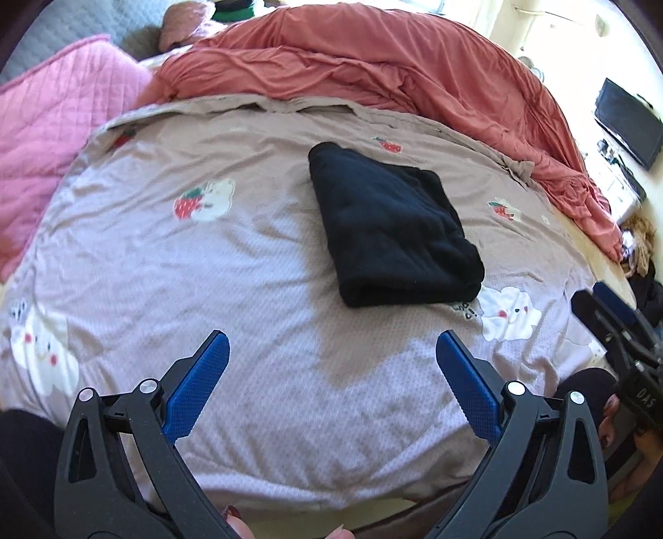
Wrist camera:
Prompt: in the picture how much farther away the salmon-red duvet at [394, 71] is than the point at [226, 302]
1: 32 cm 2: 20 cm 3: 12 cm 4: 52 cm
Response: 1

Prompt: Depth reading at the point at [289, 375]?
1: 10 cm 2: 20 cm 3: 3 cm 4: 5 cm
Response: 2

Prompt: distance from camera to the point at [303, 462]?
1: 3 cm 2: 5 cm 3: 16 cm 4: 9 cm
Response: 3

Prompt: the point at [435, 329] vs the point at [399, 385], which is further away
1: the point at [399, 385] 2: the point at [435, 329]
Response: 2

